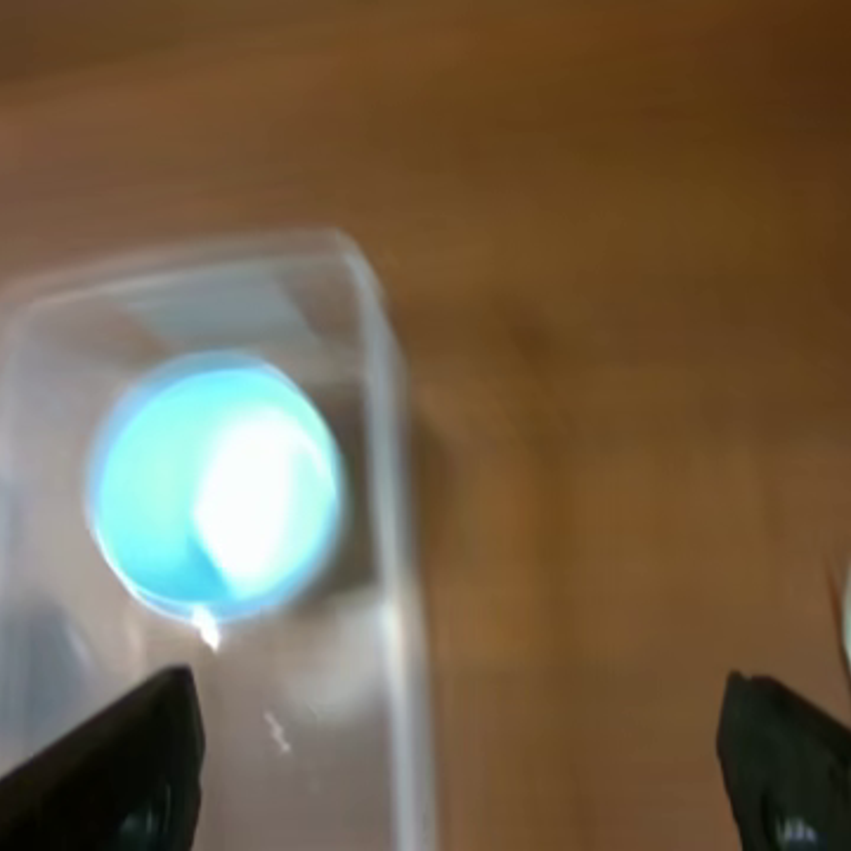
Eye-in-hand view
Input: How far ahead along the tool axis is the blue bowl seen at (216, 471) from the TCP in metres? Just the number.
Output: 0.279
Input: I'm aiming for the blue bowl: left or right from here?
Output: left
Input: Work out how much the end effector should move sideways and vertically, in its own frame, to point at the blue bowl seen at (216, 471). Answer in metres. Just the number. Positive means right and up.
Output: (-0.139, -0.117)
